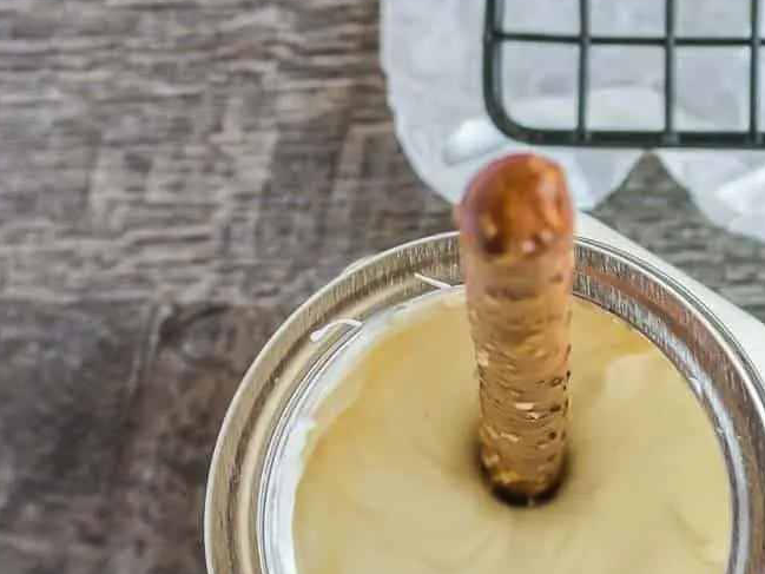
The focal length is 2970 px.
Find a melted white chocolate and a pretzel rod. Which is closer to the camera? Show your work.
Melted white chocolate: at (494, 561), depth ≈ 41.2 cm
Pretzel rod: at (522, 317), depth ≈ 31.8 cm
Comparison: 31.8 < 41.2
Closer: pretzel rod
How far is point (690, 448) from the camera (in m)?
0.414
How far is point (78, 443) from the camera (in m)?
0.479
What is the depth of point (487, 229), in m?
0.298
